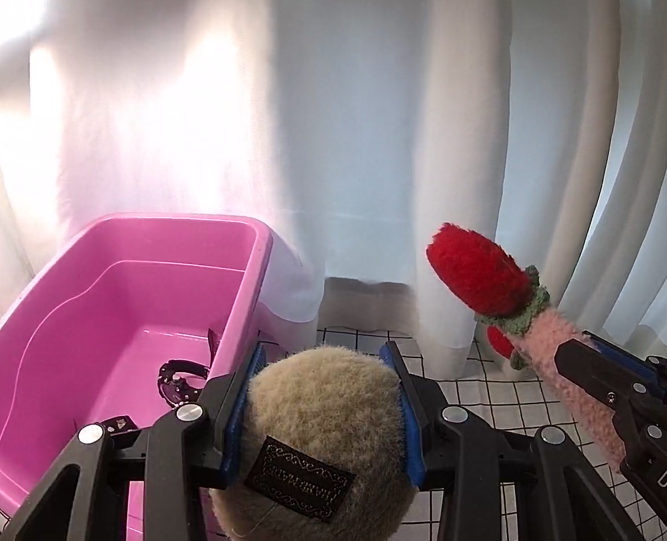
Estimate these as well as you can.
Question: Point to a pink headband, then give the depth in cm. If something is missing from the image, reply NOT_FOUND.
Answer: NOT_FOUND

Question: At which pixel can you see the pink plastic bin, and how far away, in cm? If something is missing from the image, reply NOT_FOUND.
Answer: 47,337, 26 centimetres

